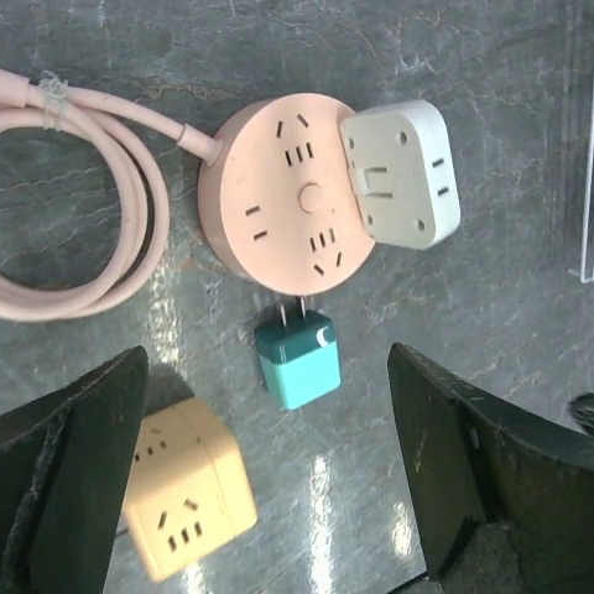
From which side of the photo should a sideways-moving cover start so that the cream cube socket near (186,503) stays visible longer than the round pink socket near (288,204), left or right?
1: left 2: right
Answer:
2
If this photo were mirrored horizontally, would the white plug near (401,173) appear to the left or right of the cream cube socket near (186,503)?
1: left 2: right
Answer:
1
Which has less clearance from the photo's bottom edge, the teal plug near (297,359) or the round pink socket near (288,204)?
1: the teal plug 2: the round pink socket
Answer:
1
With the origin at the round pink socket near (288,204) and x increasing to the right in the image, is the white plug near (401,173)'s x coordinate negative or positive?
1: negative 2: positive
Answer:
2
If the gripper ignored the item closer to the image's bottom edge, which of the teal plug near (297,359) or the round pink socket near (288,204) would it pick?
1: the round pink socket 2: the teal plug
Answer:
1
